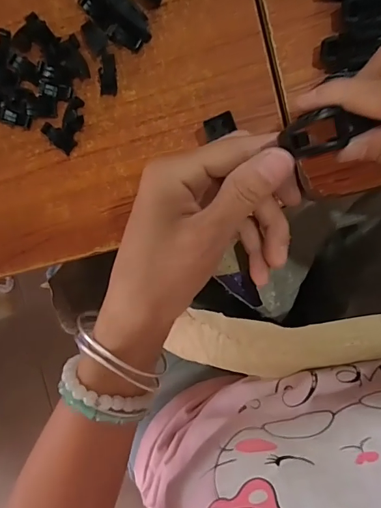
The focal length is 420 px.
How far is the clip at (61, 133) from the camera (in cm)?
29.9
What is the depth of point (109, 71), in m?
0.293
